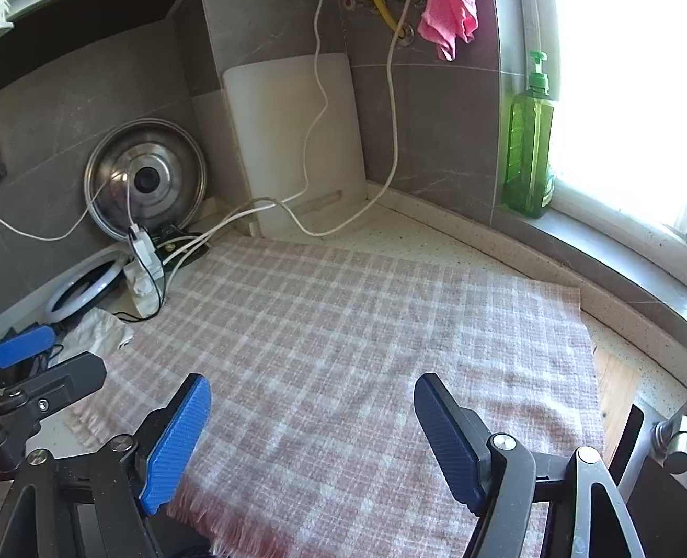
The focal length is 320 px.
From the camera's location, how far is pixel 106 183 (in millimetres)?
544

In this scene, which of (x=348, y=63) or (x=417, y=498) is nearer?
(x=417, y=498)

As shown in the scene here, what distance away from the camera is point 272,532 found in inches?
8.36

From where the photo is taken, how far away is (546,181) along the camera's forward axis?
45.0cm

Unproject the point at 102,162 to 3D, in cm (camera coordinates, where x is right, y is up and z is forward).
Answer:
(-52.2, 26.7, 52.9)

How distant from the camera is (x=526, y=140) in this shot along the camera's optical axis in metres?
0.442

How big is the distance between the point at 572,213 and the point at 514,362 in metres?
0.333

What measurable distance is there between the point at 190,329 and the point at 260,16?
0.567 m

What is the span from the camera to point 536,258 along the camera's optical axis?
46.2 centimetres

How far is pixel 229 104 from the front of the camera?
47.7 cm

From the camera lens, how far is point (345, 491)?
24.3 centimetres

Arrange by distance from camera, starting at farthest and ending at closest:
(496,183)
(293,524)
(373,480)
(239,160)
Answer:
(239,160)
(496,183)
(373,480)
(293,524)

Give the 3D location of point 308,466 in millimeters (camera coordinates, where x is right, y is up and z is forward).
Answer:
(-30, -177, 266)

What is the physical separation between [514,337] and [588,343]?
0.117 metres

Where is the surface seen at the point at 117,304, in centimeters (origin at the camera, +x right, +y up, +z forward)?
(-43.6, -4.5, 51.3)

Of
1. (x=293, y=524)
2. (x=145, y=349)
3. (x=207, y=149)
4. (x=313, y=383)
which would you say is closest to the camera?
(x=293, y=524)

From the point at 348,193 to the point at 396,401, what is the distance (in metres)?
0.514

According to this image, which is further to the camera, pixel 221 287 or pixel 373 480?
pixel 221 287

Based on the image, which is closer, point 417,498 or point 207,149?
point 417,498

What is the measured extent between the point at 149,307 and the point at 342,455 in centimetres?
41.1

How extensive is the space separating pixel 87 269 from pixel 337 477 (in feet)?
2.379

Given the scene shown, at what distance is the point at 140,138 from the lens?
567mm

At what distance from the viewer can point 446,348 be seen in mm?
368
